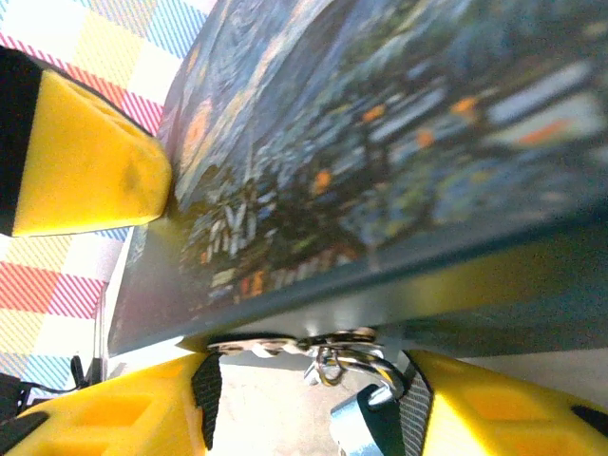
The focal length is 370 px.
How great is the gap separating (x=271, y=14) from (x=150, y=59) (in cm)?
64.8

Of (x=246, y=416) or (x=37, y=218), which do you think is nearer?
(x=37, y=218)

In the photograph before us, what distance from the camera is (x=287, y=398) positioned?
15.9 cm

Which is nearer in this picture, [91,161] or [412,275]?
[412,275]

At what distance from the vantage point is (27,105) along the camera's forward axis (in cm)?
12.1

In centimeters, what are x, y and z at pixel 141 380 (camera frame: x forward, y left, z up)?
(7.5, 3.2, -3.1)

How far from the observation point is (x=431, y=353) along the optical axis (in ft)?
0.280

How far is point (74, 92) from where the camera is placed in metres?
0.118

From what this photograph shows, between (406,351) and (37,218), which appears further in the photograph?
(37,218)

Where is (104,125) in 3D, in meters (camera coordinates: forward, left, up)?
(0.115, 0.060, 0.032)

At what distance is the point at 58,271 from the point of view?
670 millimetres

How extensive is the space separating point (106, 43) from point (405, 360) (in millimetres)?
693

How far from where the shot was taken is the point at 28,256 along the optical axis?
64.1 centimetres

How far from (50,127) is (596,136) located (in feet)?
0.462

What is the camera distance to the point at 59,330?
70.2cm

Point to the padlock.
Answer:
(353, 435)

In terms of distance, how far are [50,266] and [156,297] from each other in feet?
2.294

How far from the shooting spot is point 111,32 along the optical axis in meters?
0.594
